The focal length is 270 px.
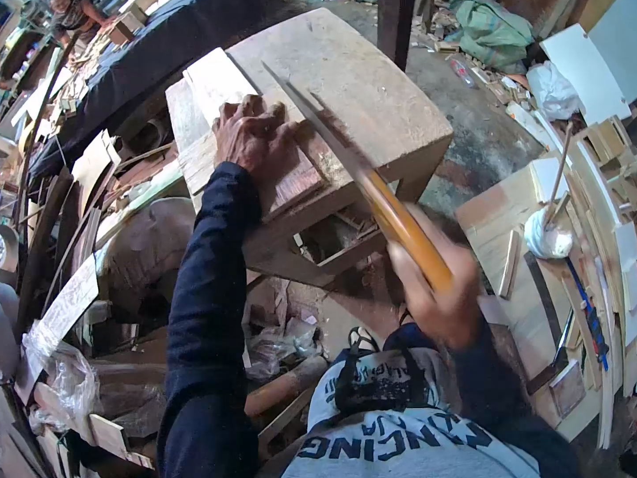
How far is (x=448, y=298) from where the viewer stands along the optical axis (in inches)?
8.20

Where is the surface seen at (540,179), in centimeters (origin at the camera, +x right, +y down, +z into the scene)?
(40.0, -11.6, 36.3)

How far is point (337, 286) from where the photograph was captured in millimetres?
1314

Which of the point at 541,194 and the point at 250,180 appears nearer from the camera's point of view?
the point at 250,180

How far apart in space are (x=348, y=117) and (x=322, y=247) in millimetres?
1001

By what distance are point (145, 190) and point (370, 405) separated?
1.37 m

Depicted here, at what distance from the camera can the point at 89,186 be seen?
68.9 cm

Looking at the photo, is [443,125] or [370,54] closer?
[443,125]

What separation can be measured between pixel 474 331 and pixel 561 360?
35.3 centimetres

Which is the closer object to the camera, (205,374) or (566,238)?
(205,374)

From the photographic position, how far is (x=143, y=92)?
125.2 cm

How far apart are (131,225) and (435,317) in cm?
129.7

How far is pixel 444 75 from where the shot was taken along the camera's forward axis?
4.696ft

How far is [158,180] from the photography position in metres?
1.20

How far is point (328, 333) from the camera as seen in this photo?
1.24 meters

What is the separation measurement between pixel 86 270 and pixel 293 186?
61.8cm

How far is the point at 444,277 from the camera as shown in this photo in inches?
8.35

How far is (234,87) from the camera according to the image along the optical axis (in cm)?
40.0

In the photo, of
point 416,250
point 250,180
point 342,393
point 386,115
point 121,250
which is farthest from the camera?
point 121,250

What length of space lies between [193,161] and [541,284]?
2.017 ft

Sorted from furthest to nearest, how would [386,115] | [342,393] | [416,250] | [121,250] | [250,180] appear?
1. [121,250]
2. [342,393]
3. [386,115]
4. [250,180]
5. [416,250]

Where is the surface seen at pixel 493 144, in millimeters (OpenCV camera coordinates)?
(1012, -569, 1284)

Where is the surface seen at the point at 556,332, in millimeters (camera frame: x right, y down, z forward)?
(440, 168, 333)
